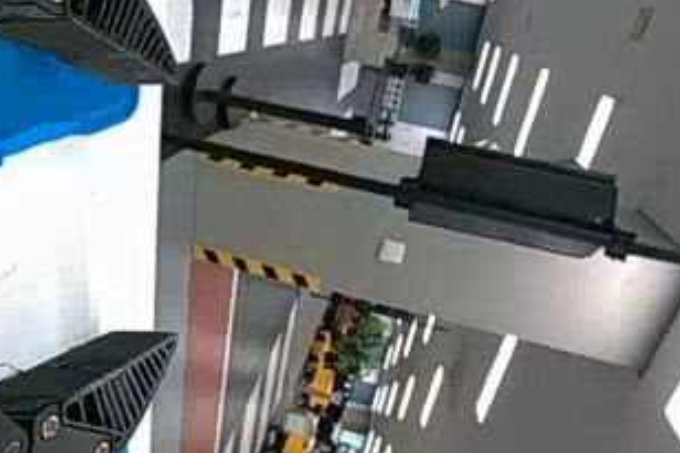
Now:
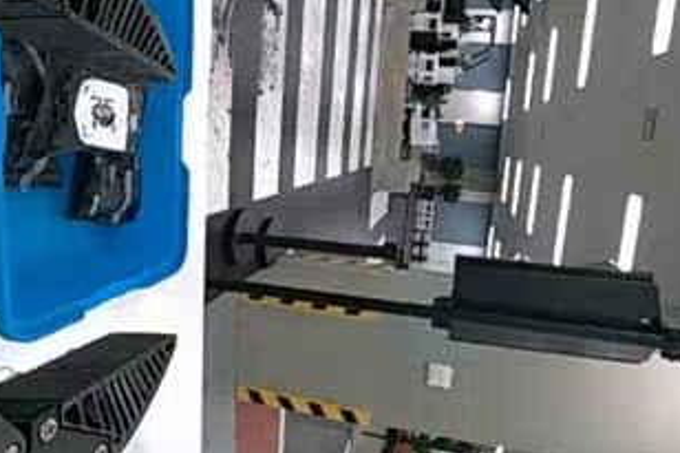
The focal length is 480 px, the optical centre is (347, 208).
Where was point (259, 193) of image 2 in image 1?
[224, 48]
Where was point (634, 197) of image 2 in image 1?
[606, 99]
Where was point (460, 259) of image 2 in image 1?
[431, 142]
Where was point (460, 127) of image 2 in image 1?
[444, 2]
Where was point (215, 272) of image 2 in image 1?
[172, 129]
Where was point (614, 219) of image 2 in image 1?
[582, 119]
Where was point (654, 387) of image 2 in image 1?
[585, 277]
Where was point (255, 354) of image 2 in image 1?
[212, 216]
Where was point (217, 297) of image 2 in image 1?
[174, 153]
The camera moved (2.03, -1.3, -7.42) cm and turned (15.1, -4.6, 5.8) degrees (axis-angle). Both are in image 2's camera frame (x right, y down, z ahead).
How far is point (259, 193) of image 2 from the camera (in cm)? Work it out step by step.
Match in image 1: (224, 48)
Lens distortion: small
Corrected for the turn = (224, 48) rotated by (-15.1, 4.6, -5.8) degrees = (261, 192)
Shift in x = 261 - 259 = 2 px, too small to triangulate
Depth: about 291.4 cm
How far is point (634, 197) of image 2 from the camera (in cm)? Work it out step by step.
Match in image 1: (606, 99)
Lens distortion: small
Corrected for the turn = (606, 99) rotated by (-15.1, 4.6, -5.8) degrees = (642, 197)
Shift in x = 642 - 634 = 8 px, too small to triangulate
Depth: about 413.7 cm
